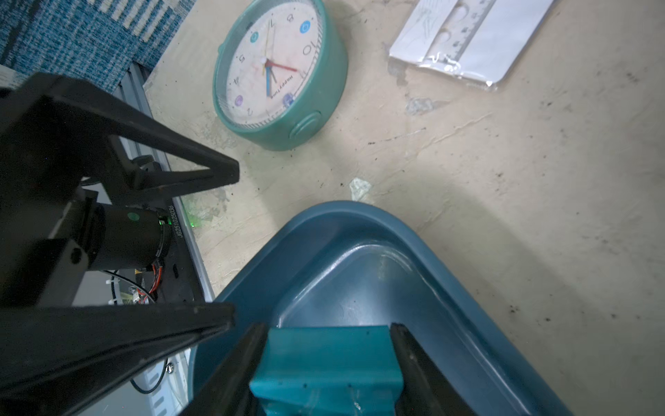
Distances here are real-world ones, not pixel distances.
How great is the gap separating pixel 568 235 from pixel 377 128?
0.419 feet

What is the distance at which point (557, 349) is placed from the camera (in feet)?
0.388

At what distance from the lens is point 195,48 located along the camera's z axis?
1.051 feet

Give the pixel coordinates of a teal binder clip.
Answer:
(327, 356)

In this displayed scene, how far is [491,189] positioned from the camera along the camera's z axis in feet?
0.463

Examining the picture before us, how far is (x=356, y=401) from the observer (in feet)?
0.225

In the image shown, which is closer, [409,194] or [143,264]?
[409,194]

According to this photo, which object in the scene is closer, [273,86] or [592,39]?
[592,39]

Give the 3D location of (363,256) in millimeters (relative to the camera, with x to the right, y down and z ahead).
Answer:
(25, 34, 171)

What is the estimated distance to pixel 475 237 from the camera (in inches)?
5.57

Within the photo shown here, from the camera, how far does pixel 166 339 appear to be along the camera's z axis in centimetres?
9.2

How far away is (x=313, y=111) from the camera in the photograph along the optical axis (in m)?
0.187

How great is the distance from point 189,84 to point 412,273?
1.150 ft

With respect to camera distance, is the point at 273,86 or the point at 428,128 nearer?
the point at 428,128

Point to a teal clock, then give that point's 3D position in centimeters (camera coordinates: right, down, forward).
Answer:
(277, 72), at (-4.2, -10.3, 19.2)

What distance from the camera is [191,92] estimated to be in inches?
12.21

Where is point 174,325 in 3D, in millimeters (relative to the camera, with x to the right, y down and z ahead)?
(-61, 44, 92)

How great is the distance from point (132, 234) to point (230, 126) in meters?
0.148

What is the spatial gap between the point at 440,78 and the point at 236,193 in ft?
0.669
